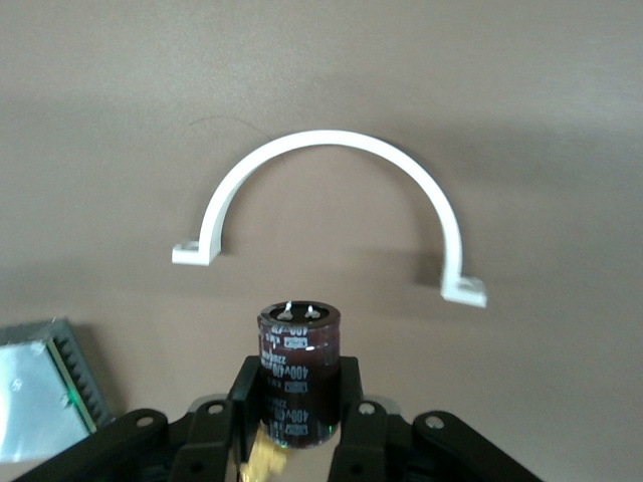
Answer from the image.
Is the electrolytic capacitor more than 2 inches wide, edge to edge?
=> Nope.
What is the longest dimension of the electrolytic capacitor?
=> It's 2 inches long.
